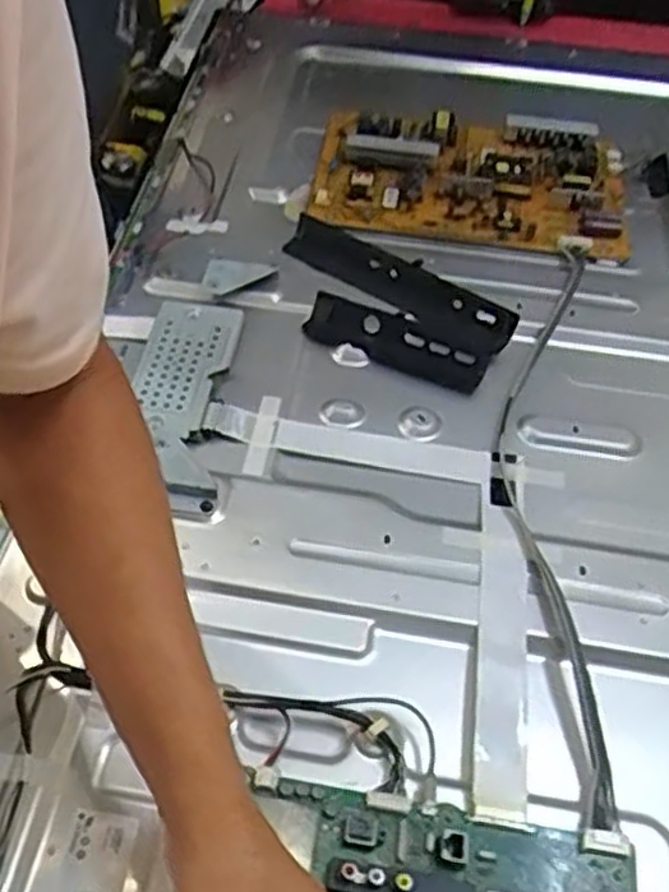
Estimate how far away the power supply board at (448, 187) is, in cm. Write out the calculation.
Endpoints: (317, 160), (625, 199)
Real size ≈ 29.7 cm
Size in pixels = √((625 − 317)² + (199 − 160)²) = 310 px
Focal length ≈ 850 px
Distance = focal length × real size / size in pixels = 850 × 29.7 / 310 = 81.4 cm
